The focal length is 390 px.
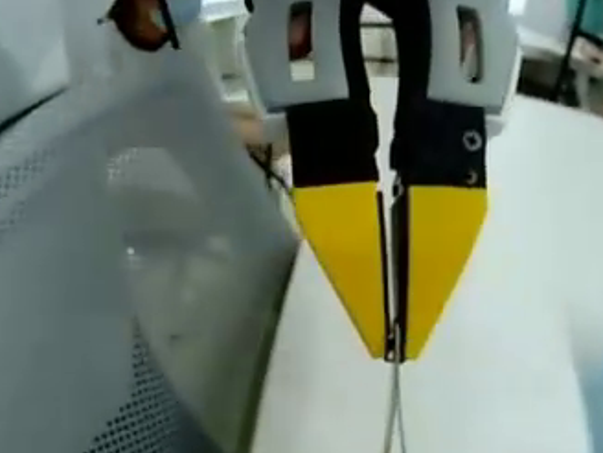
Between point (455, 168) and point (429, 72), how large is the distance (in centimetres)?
2.8

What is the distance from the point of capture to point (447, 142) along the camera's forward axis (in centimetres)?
9.8

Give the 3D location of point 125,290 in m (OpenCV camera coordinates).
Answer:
(-0.091, 0.027, 0.183)

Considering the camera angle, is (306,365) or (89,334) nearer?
(89,334)

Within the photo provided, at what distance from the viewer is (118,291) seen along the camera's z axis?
179 mm

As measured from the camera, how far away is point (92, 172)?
172 mm

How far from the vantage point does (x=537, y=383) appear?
167mm

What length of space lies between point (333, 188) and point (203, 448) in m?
0.16

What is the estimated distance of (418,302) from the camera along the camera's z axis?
0.321 feet

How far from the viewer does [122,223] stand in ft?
0.61

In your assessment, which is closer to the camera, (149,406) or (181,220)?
(149,406)

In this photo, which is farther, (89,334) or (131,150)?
(131,150)

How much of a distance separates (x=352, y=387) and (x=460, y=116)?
136 millimetres

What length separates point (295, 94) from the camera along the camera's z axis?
0.10m

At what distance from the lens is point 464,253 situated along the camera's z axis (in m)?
0.10

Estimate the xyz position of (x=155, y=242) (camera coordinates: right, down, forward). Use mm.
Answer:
(-80, 5, 203)

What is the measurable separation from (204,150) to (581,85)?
7.409ft

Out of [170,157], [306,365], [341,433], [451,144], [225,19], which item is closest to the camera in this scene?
[451,144]

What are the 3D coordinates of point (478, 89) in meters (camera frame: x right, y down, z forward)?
(0.046, -0.040, 0.096)

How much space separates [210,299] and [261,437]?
0.301 feet

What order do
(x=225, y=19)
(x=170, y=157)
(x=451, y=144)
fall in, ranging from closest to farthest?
(x=451, y=144) → (x=170, y=157) → (x=225, y=19)

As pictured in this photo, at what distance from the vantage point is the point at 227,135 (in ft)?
0.80

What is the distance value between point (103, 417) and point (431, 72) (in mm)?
184
